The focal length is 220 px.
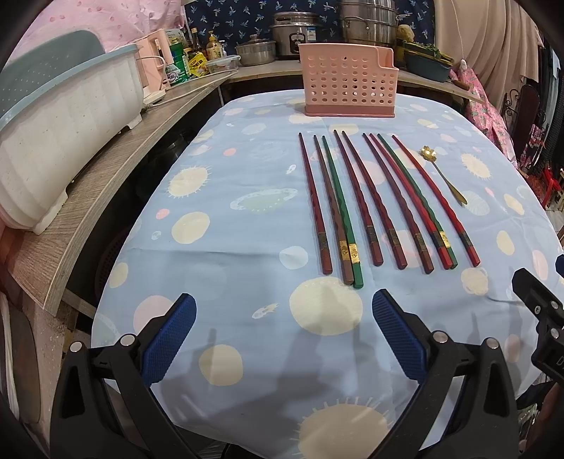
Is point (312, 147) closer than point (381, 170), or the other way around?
point (381, 170)

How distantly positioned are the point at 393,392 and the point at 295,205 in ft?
0.632

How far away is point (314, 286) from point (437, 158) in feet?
0.905

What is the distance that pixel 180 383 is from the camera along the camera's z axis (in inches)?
4.70

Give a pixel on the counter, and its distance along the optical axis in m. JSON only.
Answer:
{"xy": [226, 243], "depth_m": 0.202}

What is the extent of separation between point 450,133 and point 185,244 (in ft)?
1.611

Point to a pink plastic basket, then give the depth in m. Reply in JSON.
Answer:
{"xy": [349, 84], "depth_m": 0.314}

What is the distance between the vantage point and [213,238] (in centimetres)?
20.8

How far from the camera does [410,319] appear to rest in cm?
7.8

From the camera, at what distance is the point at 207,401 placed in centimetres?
11.1

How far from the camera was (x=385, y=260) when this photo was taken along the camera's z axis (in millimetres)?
171

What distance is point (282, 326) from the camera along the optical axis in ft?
0.483

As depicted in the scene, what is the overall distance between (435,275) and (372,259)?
0.063 meters

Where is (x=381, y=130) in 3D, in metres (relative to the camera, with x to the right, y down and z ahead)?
(0.166, -0.166, 0.313)

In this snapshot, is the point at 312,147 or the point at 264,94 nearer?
the point at 312,147

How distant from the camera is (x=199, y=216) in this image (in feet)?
0.755

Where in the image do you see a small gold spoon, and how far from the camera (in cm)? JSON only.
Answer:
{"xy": [442, 175], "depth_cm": 23.1}

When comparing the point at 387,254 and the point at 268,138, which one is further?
the point at 268,138

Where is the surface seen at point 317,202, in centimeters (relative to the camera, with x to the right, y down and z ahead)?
(3.5, -2.7, 22.0)

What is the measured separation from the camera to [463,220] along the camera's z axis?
18.2 centimetres
